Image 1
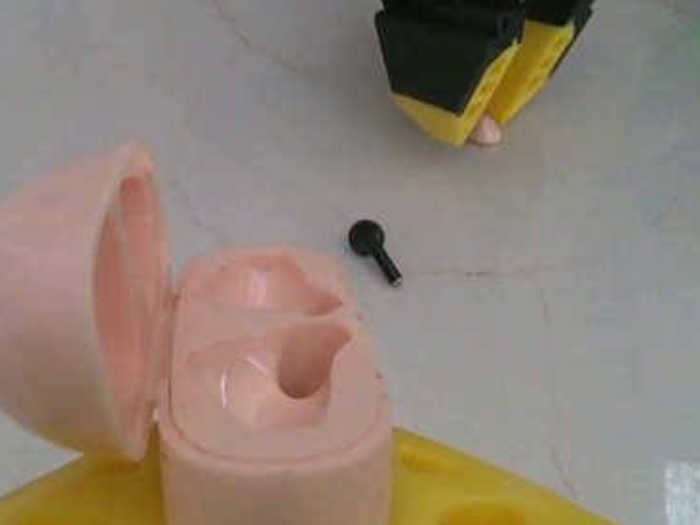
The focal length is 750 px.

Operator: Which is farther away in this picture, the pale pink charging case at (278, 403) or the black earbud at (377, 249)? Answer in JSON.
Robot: {"estimate": "black earbud"}
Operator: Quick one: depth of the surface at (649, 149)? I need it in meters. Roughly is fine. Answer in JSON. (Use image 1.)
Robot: {"estimate_m": 0.37}
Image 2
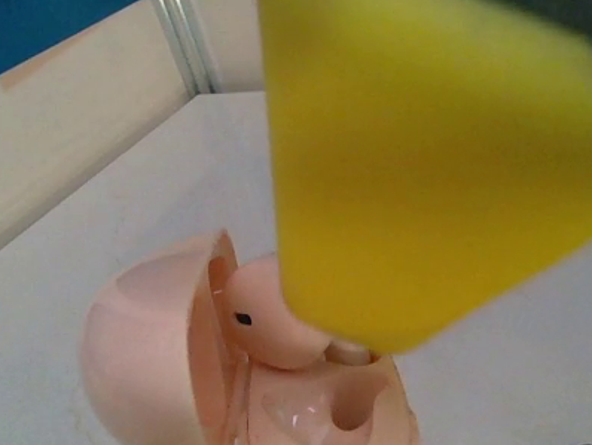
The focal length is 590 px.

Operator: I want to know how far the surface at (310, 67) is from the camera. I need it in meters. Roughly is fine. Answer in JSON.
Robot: {"estimate_m": 0.04}
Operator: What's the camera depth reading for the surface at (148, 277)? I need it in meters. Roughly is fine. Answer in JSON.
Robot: {"estimate_m": 0.07}
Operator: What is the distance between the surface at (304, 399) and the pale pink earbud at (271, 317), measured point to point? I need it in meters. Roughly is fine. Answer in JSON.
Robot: {"estimate_m": 0.01}
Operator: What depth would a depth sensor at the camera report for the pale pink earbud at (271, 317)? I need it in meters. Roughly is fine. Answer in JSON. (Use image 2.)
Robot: {"estimate_m": 0.07}
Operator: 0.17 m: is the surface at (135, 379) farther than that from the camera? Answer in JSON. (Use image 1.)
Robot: {"estimate": false}
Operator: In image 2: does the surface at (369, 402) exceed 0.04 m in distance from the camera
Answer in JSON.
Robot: {"estimate": true}
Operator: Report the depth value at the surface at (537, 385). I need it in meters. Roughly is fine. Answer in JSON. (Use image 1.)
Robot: {"estimate_m": 0.29}
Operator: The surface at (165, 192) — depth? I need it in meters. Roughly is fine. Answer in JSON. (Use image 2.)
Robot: {"estimate_m": 0.58}
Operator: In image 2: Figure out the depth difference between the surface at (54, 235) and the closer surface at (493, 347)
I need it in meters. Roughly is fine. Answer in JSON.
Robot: {"estimate_m": 0.26}
